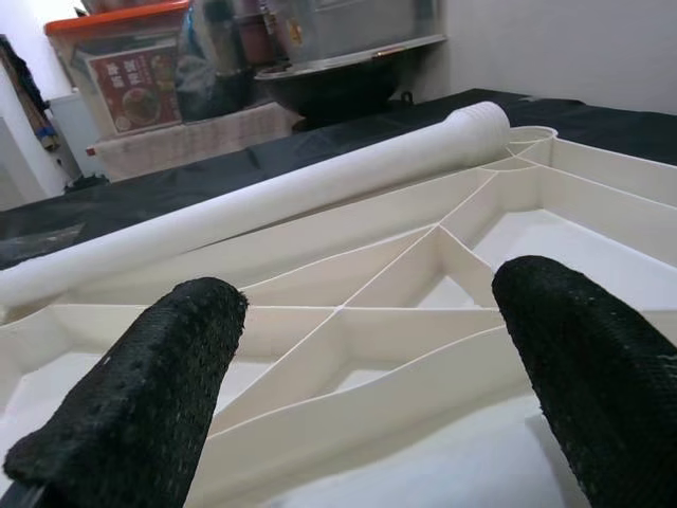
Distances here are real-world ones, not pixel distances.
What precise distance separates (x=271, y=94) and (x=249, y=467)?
0.864 m

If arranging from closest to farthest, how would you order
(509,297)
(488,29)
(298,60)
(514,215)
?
(509,297)
(514,215)
(488,29)
(298,60)

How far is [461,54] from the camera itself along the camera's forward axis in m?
0.820

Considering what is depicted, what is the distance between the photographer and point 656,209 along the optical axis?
0.835ft

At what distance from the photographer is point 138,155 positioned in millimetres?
1078

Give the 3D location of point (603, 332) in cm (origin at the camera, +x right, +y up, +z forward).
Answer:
(4.0, -1.2, 6.6)

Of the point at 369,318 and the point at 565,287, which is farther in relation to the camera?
the point at 369,318

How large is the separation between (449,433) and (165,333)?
13.5 cm

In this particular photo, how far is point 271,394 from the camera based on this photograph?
0.603 feet

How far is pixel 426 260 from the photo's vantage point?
0.859ft

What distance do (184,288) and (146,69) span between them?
1143 mm

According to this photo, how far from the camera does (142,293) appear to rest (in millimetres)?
289

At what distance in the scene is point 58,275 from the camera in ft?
0.911

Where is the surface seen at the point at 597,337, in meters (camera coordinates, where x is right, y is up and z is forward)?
(0.040, -0.013, 0.067)

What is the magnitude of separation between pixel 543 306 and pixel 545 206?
274mm

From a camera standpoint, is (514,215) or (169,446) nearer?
(169,446)

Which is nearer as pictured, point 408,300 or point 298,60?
point 408,300

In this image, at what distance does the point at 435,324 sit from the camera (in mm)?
201

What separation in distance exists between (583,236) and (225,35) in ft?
3.505

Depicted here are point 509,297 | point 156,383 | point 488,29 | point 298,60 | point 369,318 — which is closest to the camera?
point 156,383

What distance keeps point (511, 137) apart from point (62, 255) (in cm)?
36.7

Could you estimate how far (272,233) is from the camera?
309 mm

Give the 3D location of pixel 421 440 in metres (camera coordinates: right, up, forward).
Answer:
(0.031, -0.074, 0.169)
